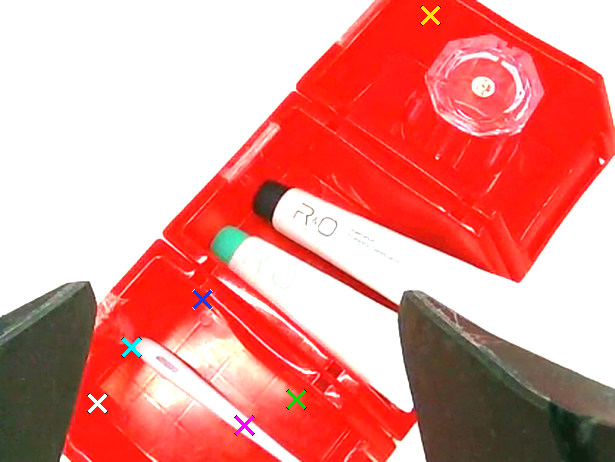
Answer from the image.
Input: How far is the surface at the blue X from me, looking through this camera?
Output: 34.4 cm
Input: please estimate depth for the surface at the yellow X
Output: 38.8 cm
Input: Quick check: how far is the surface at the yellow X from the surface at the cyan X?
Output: 29.4 cm
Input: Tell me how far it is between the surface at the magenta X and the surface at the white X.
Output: 10.0 cm
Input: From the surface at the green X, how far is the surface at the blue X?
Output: 9.0 cm
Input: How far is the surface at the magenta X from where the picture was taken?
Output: 33.9 cm
